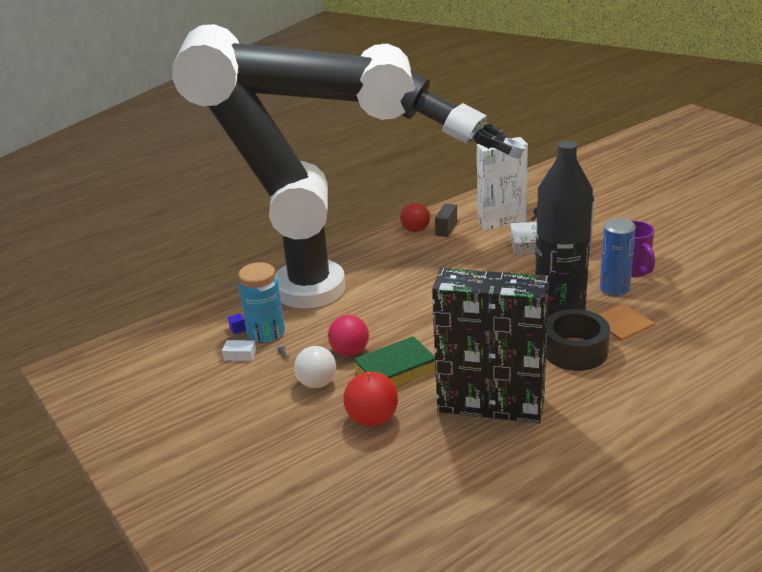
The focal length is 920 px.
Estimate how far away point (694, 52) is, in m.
4.661
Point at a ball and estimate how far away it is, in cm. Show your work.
Pixel: (348, 335)
Edges: (328, 335), (368, 335)
Span in the image = 368 − 328 = 40 px
Real span ≈ 6.5 cm
Distance from the camera = focal length × real span / span in the image = 920 × 6.5 / 40 = 149.5 cm
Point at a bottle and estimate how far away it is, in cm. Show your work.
Pixel: (564, 231)
Edges: (536, 228), (590, 229)
Span in the image = √((590 − 536)² + (229 − 228)²) = 54 px
Real span ≈ 8.5 cm
Distance from the camera = focal length × real span / span in the image = 920 × 8.5 / 54 = 144.8 cm
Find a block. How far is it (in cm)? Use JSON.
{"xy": [236, 323], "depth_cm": 161.0}
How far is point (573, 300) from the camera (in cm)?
156.0
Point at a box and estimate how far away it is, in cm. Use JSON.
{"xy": [524, 237], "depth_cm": 178.4}
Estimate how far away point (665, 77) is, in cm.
443.9
